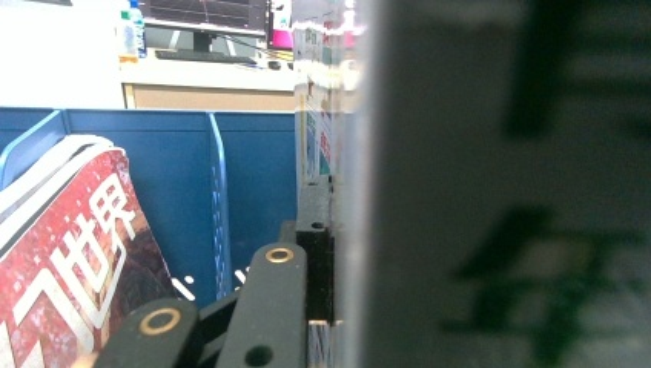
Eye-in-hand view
Ranking the spot at pixel (x=71, y=261) and the spot at pixel (x=188, y=278) by distance from the camera, which comes out farther?
Between the spot at pixel (x=71, y=261) and the spot at pixel (x=188, y=278), the greater distance from the camera belongs to the spot at pixel (x=188, y=278).
So how far away from us is the spot at pixel (x=34, y=60) in this picture?
In this image, the depth of the spot at pixel (x=34, y=60) is roughly 105.4 cm.
The spot at pixel (x=201, y=28) is how far from the camera?
From the viewpoint of this photo, the spot at pixel (x=201, y=28) is 156.6 cm away.
Which is nearer to us in this shot, the spot at pixel (x=232, y=192) or the spot at pixel (x=220, y=106)?
Out of the spot at pixel (x=232, y=192) and the spot at pixel (x=220, y=106), closest to the camera is the spot at pixel (x=232, y=192).
Camera-to-spot at pixel (x=261, y=221) range?
The range from the camera to the spot at pixel (x=261, y=221) is 27.1 cm.
